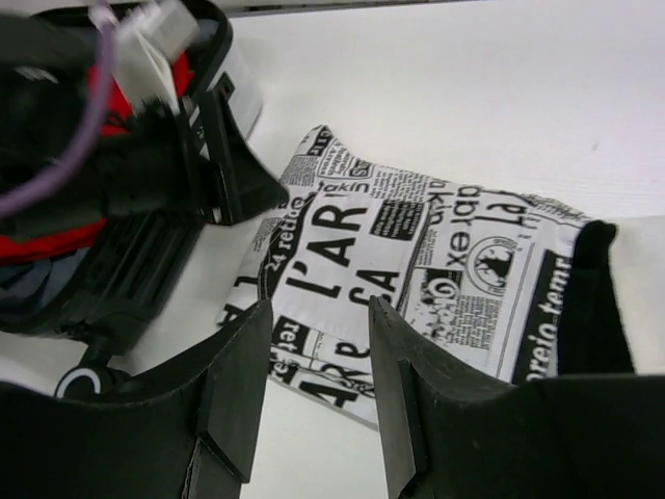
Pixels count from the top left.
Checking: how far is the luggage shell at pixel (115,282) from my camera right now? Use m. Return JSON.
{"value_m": 0.379}

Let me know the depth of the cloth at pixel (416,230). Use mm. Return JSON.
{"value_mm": 368}

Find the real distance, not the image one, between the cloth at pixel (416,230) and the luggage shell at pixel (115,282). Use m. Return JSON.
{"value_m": 0.281}

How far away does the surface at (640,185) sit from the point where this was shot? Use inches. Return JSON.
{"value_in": 13.9}

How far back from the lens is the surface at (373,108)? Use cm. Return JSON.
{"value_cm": 47.8}

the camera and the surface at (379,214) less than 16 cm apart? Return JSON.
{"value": false}

